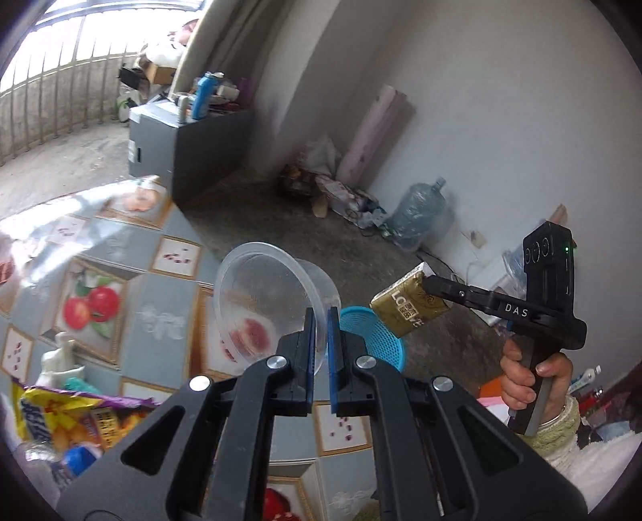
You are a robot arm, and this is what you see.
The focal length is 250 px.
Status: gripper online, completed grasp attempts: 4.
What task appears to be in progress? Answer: A clear plastic container appears to be being handled with the gripper above the table.
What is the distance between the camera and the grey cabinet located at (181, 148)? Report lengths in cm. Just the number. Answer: 76.8
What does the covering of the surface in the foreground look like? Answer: The surface has a shiny blue-grey covering patterned with framed pictures of red fruit.
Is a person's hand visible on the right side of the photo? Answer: Yes, it is.
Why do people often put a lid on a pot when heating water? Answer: A lid keeps heat in, so the water boils sooner.
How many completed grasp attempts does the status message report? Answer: 4 grasp attempts
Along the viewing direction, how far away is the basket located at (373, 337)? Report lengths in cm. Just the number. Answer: 77.6
